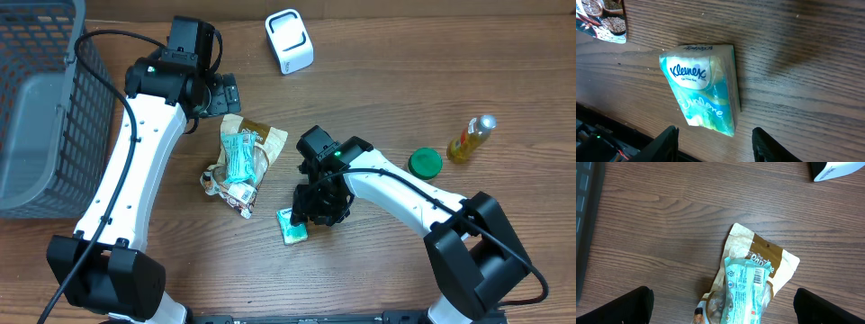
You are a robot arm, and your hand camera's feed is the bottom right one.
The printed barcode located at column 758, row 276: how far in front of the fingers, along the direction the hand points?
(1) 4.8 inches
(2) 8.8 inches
1
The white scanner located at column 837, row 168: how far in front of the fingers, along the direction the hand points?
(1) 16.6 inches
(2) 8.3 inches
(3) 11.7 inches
2
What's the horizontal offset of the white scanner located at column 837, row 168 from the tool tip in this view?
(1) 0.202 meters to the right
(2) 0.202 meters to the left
1
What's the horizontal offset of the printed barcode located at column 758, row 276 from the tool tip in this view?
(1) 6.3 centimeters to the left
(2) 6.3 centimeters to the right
2
